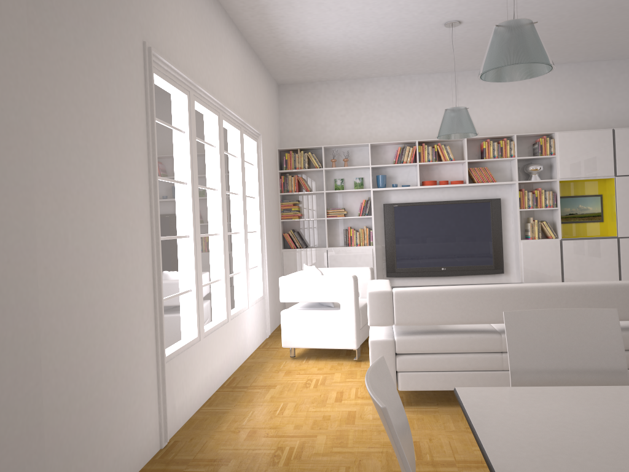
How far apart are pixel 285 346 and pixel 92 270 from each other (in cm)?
308

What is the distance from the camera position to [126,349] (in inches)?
117

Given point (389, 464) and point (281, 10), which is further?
point (281, 10)

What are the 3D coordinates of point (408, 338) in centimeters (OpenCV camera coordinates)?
(67, 82, 392)

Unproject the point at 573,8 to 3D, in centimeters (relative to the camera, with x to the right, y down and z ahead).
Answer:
(272, -227, 573)

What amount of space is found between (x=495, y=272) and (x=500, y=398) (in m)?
6.21

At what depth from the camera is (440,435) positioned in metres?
3.39

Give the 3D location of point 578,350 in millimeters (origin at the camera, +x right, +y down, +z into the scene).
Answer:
(1125, 537, 2322)

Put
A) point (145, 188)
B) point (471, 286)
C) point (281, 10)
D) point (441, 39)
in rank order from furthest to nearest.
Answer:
point (441, 39), point (281, 10), point (471, 286), point (145, 188)

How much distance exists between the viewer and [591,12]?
5.86 meters

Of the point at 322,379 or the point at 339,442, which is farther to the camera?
the point at 322,379

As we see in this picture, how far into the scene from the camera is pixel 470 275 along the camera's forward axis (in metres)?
7.79

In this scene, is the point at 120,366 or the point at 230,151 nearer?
the point at 120,366

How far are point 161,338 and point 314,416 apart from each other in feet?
4.03

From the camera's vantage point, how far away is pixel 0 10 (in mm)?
1809

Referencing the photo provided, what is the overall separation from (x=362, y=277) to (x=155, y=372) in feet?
10.5

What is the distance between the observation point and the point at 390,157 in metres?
7.99

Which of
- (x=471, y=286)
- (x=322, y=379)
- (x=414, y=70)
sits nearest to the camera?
(x=471, y=286)

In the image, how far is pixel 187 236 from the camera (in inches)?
163

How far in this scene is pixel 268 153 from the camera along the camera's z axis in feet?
23.8

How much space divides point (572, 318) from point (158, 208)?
94.3 inches

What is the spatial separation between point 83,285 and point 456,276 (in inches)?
244

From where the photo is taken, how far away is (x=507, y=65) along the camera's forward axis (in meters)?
3.29
